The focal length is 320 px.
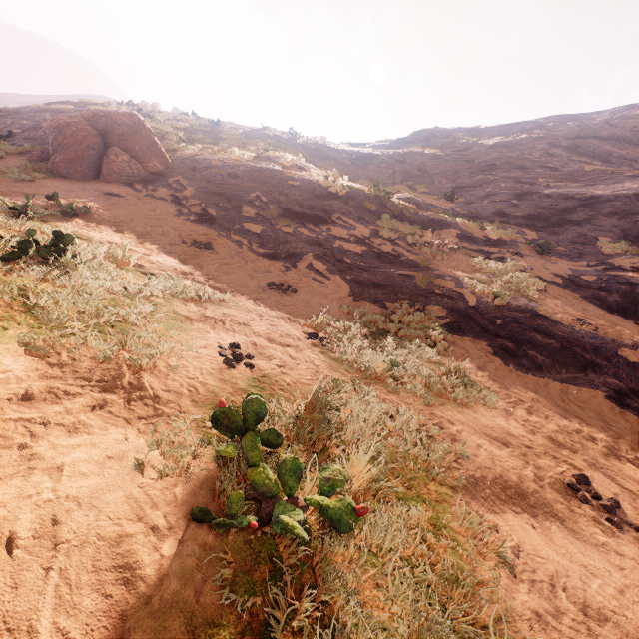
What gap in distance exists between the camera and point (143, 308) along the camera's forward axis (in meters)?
3.78

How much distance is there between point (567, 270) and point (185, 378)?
11.2 meters

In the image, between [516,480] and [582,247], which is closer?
[516,480]

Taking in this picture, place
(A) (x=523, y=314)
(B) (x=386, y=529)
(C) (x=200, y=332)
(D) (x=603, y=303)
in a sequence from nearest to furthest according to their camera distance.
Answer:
(B) (x=386, y=529), (C) (x=200, y=332), (A) (x=523, y=314), (D) (x=603, y=303)

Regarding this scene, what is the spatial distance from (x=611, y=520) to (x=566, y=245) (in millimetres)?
11761

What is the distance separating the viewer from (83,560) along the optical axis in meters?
1.29

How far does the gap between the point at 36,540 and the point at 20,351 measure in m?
1.69

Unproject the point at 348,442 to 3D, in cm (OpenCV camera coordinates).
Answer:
(24, 99, 256)

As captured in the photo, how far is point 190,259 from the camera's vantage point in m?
6.98

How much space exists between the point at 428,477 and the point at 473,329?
16.6 ft

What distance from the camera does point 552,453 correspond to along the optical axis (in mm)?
3580

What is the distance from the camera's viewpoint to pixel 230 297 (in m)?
5.66

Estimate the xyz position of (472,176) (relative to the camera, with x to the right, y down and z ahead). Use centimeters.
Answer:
(970, -907, 2022)

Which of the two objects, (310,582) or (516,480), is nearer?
(310,582)

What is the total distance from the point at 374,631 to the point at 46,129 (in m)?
15.5

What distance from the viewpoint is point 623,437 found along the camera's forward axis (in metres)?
4.58

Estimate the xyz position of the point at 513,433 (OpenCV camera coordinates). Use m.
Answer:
(2.32, 1.36, 3.81)

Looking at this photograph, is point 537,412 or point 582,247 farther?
point 582,247

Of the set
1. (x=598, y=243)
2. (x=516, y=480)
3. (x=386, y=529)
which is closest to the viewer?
(x=386, y=529)

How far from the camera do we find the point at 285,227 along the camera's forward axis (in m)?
9.84

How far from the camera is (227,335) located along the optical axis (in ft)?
13.2

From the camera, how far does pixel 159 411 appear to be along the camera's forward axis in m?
2.28

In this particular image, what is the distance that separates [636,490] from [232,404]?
14.3ft
